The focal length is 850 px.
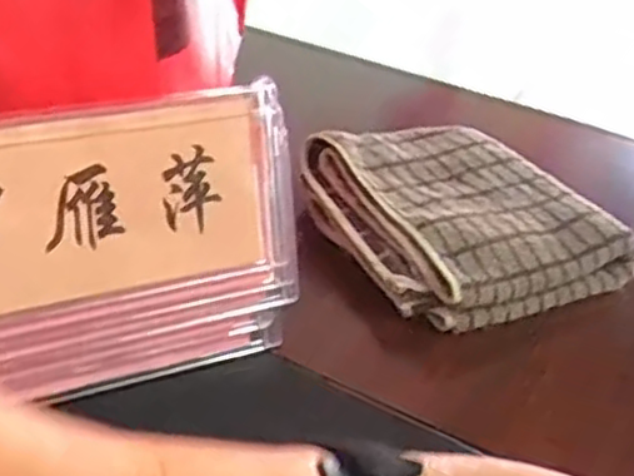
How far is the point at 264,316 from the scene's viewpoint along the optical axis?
1.603 ft

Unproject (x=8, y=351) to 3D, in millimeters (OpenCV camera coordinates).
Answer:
(-153, 56, 423)

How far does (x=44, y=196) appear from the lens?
0.410m

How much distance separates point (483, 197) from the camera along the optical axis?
22.84 inches

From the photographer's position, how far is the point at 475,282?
0.510m

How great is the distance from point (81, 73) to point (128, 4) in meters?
0.044

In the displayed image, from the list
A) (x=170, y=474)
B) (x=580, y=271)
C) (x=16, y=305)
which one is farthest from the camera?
(x=580, y=271)

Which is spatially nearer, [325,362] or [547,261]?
[547,261]

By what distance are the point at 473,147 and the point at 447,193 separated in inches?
2.65

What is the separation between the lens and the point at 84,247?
0.424 metres

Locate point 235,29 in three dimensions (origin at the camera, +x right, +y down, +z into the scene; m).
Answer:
(-0.056, -0.143, 0.589)

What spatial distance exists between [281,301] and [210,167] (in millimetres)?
92

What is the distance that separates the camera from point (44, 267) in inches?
16.49

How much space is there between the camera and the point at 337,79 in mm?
888

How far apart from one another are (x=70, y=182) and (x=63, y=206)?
0.012 m

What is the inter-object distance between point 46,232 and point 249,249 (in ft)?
0.348

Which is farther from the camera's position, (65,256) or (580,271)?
(580,271)

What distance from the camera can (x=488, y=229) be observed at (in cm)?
54.3

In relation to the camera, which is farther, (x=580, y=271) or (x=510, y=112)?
(x=510, y=112)

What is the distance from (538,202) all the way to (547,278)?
7.4cm

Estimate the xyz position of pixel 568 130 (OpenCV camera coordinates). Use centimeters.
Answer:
(22.3, -9.5, 76.0)

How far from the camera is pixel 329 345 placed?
624 mm

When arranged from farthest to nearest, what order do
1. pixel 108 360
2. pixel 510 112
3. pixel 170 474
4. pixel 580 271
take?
pixel 510 112 > pixel 580 271 > pixel 108 360 > pixel 170 474
